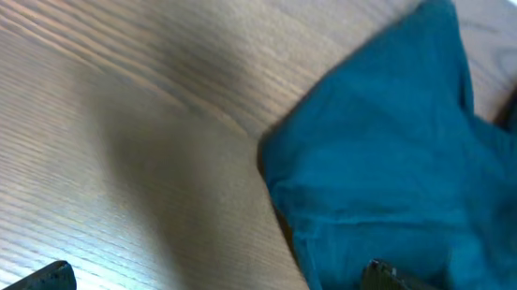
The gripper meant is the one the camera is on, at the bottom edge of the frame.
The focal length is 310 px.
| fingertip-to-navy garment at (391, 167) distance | 10.7 in |
